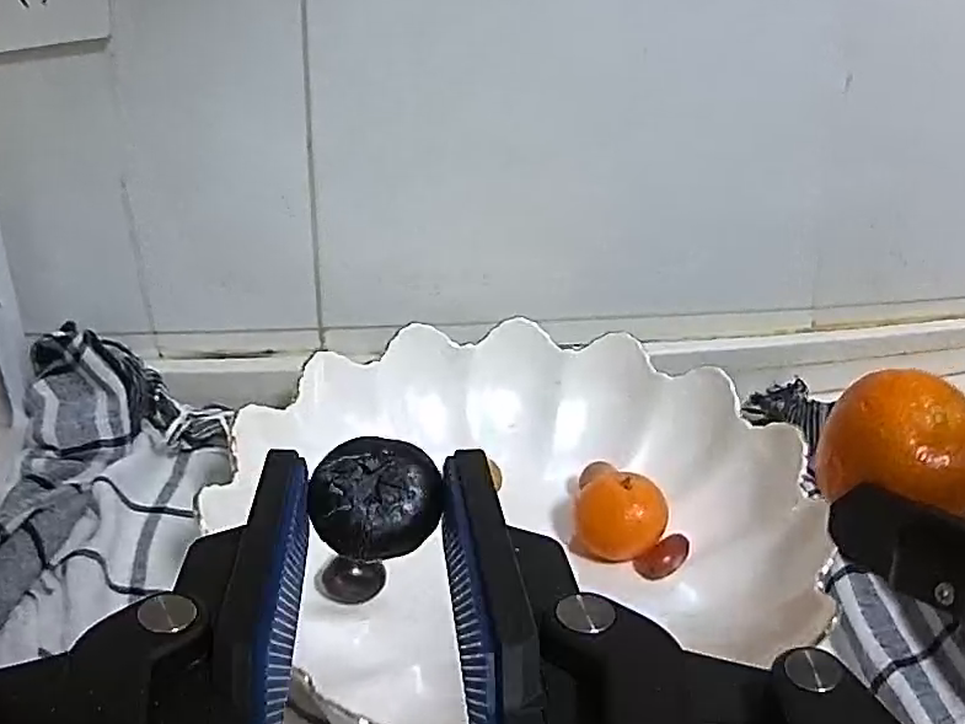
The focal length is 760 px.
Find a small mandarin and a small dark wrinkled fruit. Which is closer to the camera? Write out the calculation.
Small mandarin: pixel (620, 514), depth ≈ 33.5 cm
Small dark wrinkled fruit: pixel (374, 510), depth ≈ 11.5 cm
Depths: 11.5 < 33.5
Closer: small dark wrinkled fruit
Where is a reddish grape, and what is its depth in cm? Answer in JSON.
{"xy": [663, 557], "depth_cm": 32.9}
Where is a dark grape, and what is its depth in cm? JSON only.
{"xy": [353, 582], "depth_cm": 32.1}
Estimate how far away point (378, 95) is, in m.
0.40
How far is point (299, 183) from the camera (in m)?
0.42
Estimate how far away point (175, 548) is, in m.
0.37
